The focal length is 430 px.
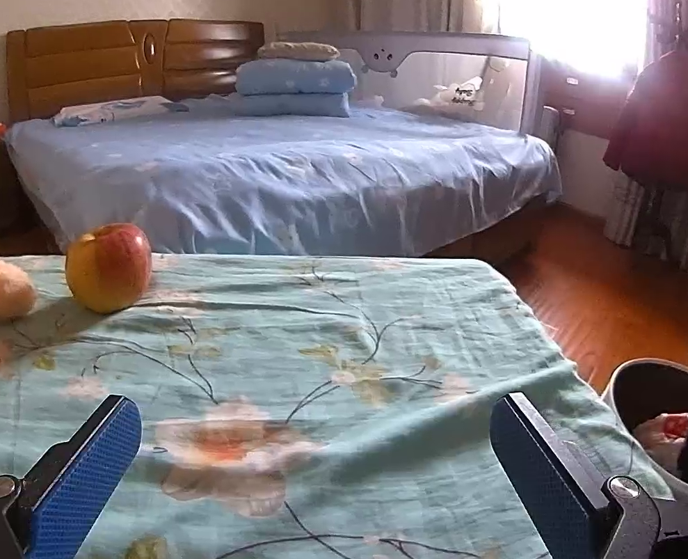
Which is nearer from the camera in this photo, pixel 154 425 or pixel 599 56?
pixel 154 425

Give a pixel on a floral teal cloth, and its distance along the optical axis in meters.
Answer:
(305,374), 0.333 meters

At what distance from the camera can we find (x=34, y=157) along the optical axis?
3.669 feet

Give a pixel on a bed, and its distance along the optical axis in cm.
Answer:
(277, 172), 70.2 cm

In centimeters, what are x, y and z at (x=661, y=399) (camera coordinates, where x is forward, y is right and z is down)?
(39.3, 38.0, 14.1)

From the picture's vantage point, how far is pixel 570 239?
2135 mm

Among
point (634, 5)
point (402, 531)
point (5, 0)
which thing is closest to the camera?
point (402, 531)

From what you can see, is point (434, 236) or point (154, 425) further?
point (434, 236)

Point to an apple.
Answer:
(108, 266)

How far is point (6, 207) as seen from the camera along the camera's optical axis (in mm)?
1597

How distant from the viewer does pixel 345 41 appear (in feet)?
7.688

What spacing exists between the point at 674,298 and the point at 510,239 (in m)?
0.977

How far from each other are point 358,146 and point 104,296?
0.676 meters

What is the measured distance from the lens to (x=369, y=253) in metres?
0.824

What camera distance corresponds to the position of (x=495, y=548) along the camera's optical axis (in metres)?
0.198

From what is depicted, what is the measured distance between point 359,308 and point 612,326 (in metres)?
1.361

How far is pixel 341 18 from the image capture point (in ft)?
9.968

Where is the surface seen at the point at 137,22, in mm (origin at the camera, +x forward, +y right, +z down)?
(2027, -1211, -1549)

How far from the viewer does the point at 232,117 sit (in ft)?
5.427

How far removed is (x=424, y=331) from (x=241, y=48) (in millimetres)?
2887
